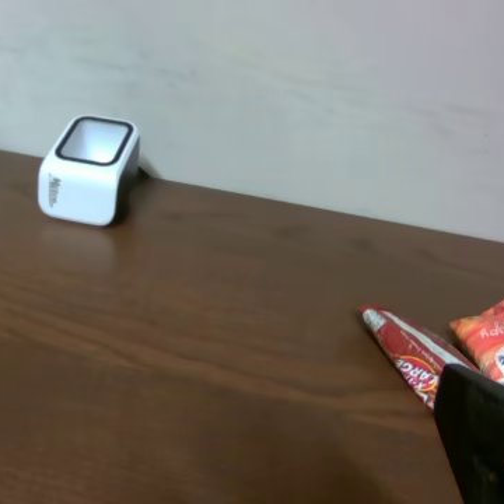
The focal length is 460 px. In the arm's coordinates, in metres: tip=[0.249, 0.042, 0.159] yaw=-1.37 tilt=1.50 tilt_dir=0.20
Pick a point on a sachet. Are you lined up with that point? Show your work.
Sachet: at (402, 354)
Spot straight below the gripper: below the picture
Error right in the picture ≈ 0.175 m
Error up in the picture ≈ 0.202 m
Picture right, in the arm's axes = (cos(yaw), sin(yaw)) = (cos(-1.37), sin(-1.37)) = (0.199, -0.980)
Picture up, in the arm's axes = (-sin(yaw), cos(yaw)) = (0.980, 0.199)
Move = error right · picture right + error up · picture up = 0.175 · (0.199, -0.980) + 0.202 · (0.980, 0.199) = (0.233, -0.131) m
Target = tip + move = (0.249, 0.042) + (0.233, -0.131) = (0.482, -0.089) m
Distance to move = √(0.233² + (-0.131)²) = 0.267 m
Lined up (within 0.02 m)? 0.267 ≥ 0.02, so no
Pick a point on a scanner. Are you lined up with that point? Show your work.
Scanner: at (88, 172)
Spot straight below the gripper: below the picture
Error right in the picture ≈ -0.106 m
Error up in the picture ≈ 0.391 m
Picture right, in the arm's axes = (cos(yaw), sin(yaw)) = (cos(-1.37), sin(-1.37)) = (0.199, -0.980)
Picture up, in the arm's axes = (-sin(yaw), cos(yaw)) = (0.980, 0.199)
Move = error right · picture right + error up · picture up = -0.106 · (0.199, -0.980) + 0.391 · (0.980, 0.199) = (0.362, 0.182) m
Target = tip + move = (0.249, 0.042) + (0.362, 0.182) = (0.611, 0.224) m
Distance to move = √(0.362² + 0.182²) = 0.405 m
Lined up (within 0.02 m)? 0.405 ≥ 0.02, so no
